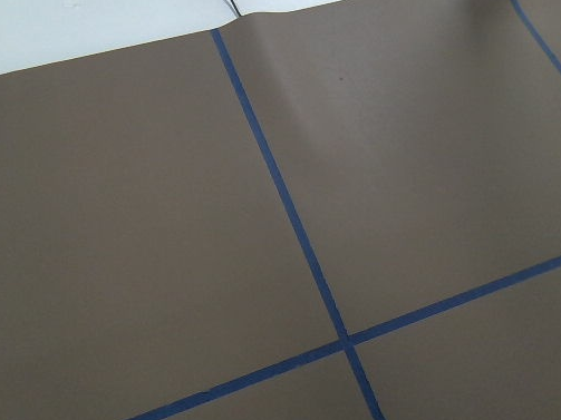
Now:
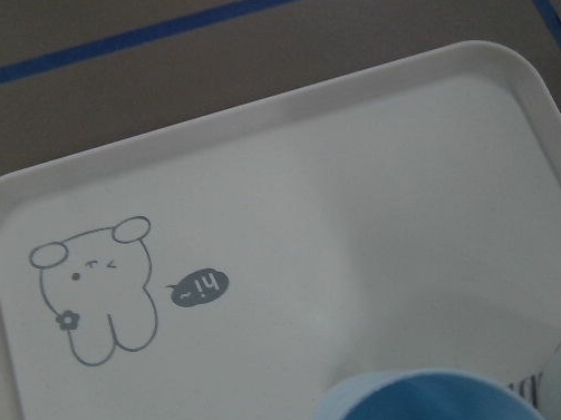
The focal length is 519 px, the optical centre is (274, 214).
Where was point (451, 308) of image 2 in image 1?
out of view
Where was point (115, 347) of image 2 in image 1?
out of view
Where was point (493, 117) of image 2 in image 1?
out of view
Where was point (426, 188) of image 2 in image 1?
out of view
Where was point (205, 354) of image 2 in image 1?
out of view
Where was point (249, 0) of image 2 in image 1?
[172, 403]
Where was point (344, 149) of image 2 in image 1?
out of view
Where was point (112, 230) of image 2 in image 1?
out of view
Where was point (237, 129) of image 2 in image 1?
out of view
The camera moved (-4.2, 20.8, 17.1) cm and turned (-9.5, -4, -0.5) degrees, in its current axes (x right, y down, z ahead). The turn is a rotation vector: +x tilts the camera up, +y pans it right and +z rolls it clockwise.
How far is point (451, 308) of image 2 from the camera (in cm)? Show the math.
In image 1: out of view, so can't triangulate
Depth by eye ≈ 25.2 cm
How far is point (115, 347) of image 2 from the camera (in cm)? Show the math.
In image 1: out of view, so can't triangulate
Depth by eye ≈ 24.3 cm
